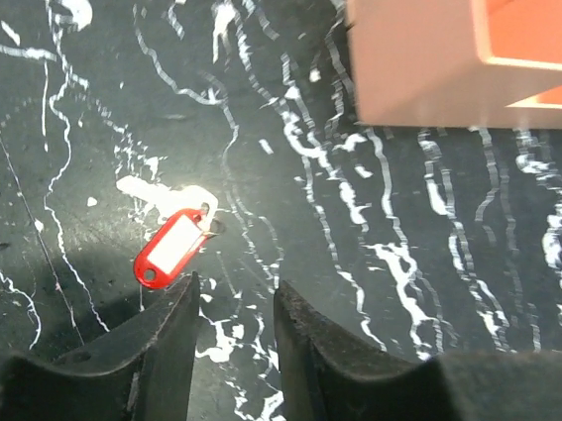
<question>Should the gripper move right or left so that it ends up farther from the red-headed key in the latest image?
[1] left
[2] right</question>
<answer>2</answer>
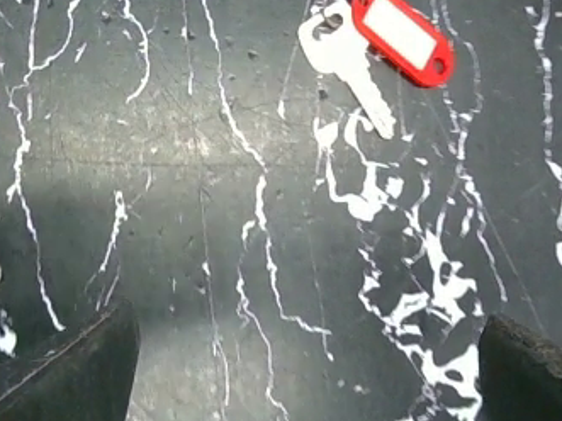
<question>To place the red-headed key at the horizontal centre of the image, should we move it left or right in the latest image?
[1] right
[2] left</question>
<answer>2</answer>
